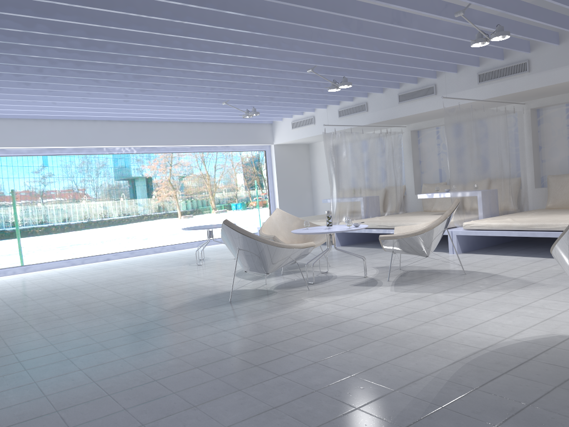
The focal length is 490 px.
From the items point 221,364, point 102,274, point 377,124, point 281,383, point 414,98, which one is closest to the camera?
point 281,383

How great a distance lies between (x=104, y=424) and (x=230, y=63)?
433 centimetres

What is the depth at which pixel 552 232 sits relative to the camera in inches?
206

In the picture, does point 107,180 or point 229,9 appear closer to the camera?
point 229,9

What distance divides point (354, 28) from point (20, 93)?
425 centimetres

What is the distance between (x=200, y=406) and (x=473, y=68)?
6209 millimetres

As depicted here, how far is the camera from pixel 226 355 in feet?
9.88

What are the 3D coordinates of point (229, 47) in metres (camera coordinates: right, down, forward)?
(-0.58, -1.75, 5.20)

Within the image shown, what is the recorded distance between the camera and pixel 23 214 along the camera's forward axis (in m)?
9.39

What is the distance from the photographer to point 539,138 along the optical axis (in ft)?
24.3

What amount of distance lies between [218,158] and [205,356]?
9259 mm

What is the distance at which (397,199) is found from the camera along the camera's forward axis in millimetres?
9028

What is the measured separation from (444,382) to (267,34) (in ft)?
11.5

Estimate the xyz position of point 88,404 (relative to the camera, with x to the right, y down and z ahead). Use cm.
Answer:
(-97, 95, 244)

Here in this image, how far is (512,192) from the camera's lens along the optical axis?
7145 mm

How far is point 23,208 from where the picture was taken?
939 cm

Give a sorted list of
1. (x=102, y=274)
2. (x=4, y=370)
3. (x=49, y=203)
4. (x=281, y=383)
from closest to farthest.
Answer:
(x=281, y=383) < (x=4, y=370) < (x=102, y=274) < (x=49, y=203)

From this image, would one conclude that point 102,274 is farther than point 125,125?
No

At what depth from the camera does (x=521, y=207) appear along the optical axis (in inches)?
289

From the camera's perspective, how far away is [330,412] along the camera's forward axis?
2.14 meters

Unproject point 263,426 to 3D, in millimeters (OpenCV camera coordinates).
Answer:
(-87, 889, 2056)

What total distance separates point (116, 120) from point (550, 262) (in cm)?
708

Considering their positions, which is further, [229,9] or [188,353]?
[229,9]
